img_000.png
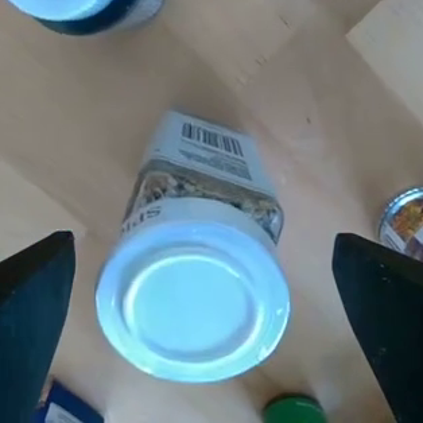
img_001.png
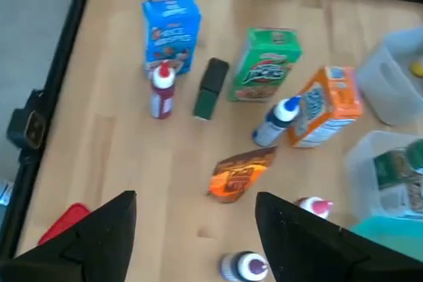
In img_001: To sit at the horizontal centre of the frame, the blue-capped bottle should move left.
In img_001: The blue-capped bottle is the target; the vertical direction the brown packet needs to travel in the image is up.
